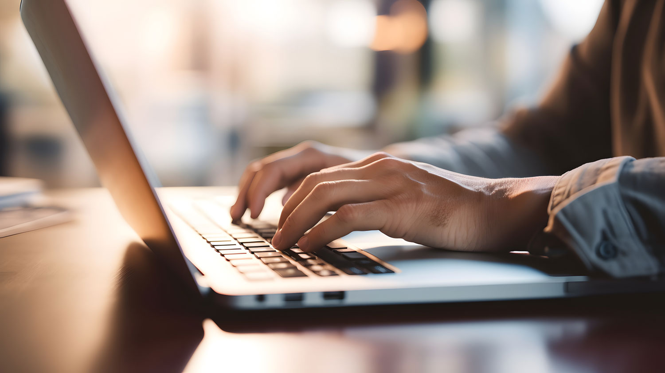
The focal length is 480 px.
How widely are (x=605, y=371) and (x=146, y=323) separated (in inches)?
8.6

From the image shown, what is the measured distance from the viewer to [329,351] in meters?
0.22

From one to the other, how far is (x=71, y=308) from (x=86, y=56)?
145mm

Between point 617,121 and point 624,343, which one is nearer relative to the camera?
point 624,343

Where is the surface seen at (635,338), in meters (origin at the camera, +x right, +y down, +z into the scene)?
(0.16, 0.08, 0.24)

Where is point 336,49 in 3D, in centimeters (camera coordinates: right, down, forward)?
(3, -113, 396)

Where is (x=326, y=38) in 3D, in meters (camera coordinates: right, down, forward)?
(-0.05, -1.20, 3.91)

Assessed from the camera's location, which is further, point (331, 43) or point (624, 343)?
point (331, 43)

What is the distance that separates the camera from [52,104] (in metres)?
3.51

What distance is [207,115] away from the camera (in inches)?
147

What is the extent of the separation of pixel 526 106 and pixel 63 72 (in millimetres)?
878

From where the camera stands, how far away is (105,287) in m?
0.32

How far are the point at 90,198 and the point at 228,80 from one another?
10.0 ft

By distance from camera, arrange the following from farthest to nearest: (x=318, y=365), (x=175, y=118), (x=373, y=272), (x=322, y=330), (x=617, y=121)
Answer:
(x=175, y=118) → (x=617, y=121) → (x=373, y=272) → (x=322, y=330) → (x=318, y=365)

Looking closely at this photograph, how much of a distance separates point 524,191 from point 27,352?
358 millimetres

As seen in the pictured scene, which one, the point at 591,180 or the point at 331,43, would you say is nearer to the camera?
the point at 591,180

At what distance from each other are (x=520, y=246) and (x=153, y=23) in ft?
12.3

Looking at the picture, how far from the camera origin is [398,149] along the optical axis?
82cm

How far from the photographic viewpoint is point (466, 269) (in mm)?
320

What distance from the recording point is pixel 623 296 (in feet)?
1.03

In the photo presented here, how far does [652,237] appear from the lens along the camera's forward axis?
1.13 ft

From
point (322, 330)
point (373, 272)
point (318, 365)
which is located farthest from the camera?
point (373, 272)

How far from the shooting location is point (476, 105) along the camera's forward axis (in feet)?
13.9
